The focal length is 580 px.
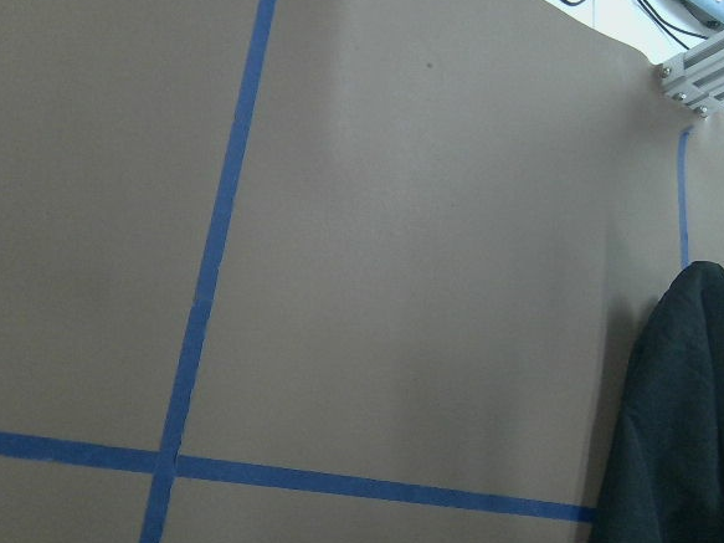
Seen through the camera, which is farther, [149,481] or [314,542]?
[314,542]

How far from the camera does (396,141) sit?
380mm

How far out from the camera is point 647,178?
504 millimetres

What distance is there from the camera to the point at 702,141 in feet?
1.84

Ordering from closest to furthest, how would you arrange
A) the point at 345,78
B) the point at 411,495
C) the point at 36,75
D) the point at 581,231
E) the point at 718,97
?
the point at 36,75
the point at 411,495
the point at 345,78
the point at 581,231
the point at 718,97

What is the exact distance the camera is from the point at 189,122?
1.030ft

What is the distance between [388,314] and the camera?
347mm

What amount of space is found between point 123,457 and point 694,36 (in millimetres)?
886

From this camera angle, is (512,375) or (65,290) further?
(512,375)

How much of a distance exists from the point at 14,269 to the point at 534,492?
32.2 centimetres

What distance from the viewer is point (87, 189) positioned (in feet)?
0.92

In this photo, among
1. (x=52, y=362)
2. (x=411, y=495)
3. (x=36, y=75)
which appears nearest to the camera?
(x=52, y=362)

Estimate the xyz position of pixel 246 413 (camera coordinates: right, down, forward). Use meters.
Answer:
(-0.059, 0.072, 0.293)

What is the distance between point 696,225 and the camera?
0.52 metres

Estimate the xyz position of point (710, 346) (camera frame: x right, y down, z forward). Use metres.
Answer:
(0.254, 0.054, 0.423)

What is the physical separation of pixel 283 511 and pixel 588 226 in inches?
12.24

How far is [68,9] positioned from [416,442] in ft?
0.98

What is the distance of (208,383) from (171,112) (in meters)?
0.15

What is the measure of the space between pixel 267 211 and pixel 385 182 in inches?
3.32

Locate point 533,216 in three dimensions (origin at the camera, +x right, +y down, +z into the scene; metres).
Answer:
(0.125, -0.040, 0.424)

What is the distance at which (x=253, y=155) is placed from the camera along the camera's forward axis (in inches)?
12.91

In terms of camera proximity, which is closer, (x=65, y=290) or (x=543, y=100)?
(x=65, y=290)

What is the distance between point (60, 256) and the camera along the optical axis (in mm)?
268
